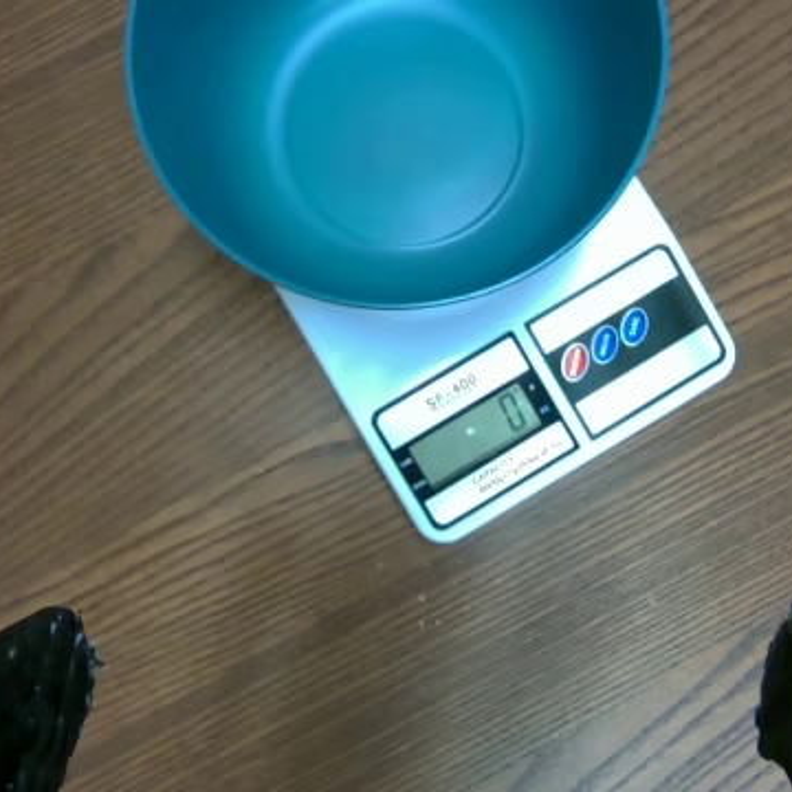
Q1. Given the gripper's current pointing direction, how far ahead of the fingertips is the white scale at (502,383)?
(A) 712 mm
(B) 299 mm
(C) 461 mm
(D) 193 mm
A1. D

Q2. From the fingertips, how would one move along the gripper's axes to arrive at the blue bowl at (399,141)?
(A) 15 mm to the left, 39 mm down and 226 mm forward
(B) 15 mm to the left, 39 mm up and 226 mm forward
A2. B

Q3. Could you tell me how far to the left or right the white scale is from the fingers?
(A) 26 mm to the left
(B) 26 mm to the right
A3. B

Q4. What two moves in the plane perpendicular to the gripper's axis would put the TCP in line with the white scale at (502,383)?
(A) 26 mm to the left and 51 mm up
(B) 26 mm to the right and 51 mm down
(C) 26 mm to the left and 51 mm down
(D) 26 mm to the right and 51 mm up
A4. B

